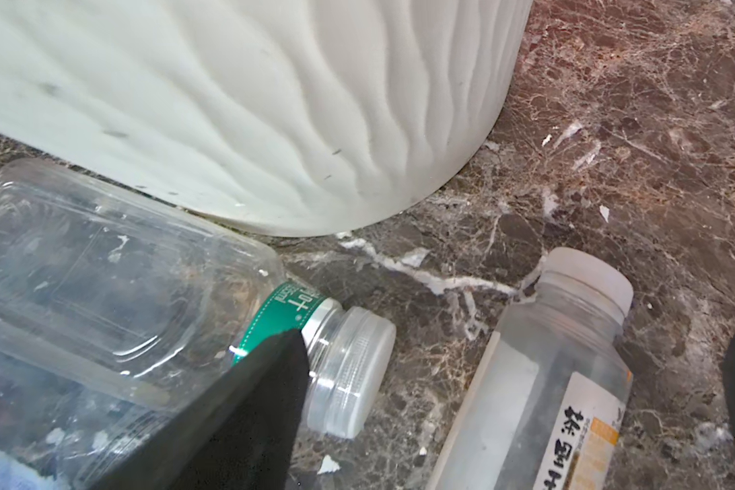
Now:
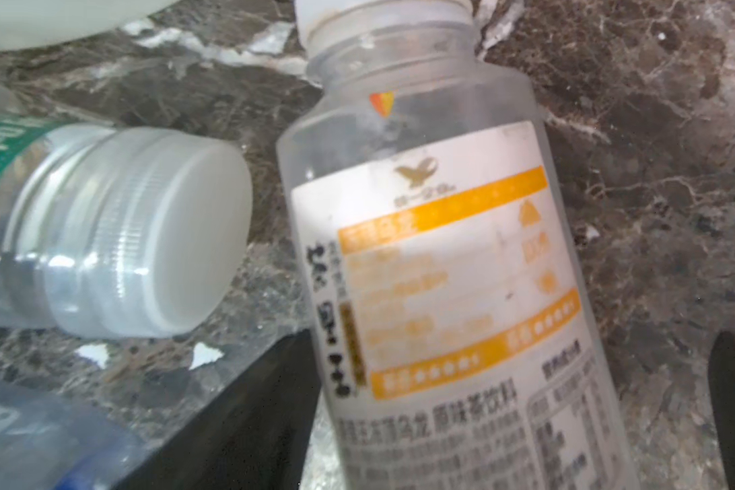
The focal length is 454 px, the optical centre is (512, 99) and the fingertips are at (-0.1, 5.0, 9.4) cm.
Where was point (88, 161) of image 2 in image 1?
[338, 323]
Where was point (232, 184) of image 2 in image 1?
[390, 350]
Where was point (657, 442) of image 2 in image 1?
out of view
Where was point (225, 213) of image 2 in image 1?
[383, 369]
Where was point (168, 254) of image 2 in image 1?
[367, 388]
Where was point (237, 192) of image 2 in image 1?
[388, 356]
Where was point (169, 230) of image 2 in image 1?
[372, 374]
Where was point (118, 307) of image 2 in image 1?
[338, 414]
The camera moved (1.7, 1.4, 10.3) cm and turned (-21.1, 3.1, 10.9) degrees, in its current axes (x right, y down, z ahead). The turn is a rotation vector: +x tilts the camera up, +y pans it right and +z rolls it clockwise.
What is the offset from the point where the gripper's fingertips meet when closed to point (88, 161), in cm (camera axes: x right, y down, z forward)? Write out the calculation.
Match in image 1: (338, 323)
Lens distortion: small
Corrected for the turn = (338, 323) rotated by (21.1, -3.1, -10.9) degrees = (357, 170)
Parallax in x = 357 − 88 = 269 px
Pixels from centre = 357 − 512 = -155 px
Depth = (focal length × move right − pixels from centre × move ahead) / parallax = (454 × 1.7 − (-155) × 10.3) / 269 = (771.8 − (-1596.5)) / 269 = 2368.3 / 269 = 8.8 cm
Right of the camera = (x − centre x) × depth / focal length = (88 − 512) × 8.8 / 454 = -8.2 cm
Down from the camera = (y − centre y) × depth / focal length = (161 − 99) × 8.8 / 454 = 1.2 cm
From the fingertips = (right, down, depth) − fingertips = (-8.2, 1.2, 8.8) − (-0.1, 5.0, 9.4) = (-8.1, -3.8, -0.6) cm
Is that point where the fingertips would close? no
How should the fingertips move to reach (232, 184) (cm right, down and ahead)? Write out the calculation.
Match in image 1: (390, 350)
Lens distortion: small
Corrected for the turn = (390, 350) rotated by (21.1, -3.1, -10.9) degrees = (410, 182)
Parallax in x = 410 − 232 = 178 px
Pixels from centre = 410 − 512 = -102 px
Depth = (focal length × move right − pixels from centre × move ahead) / parallax = (454 × 1.7 − (-102) × 10.3) / 178 = (771.8 − (-1050.6)) / 178 = 1822.4 / 178 = 10.2 cm
Right of the camera = (x − centre x) × depth / focal length = (232 − 512) × 10.2 / 454 = -6.3 cm
Down from the camera = (y − centre y) × depth / focal length = (184 − 99) × 10.2 / 454 = 1.9 cm
From the fingertips = (right, down, depth) − fingertips = (-6.3, 1.9, 10.2) − (-0.1, 5.0, 9.4) = (-6.2, -3.1, 0.8) cm
Is that point where the fingertips would close? no
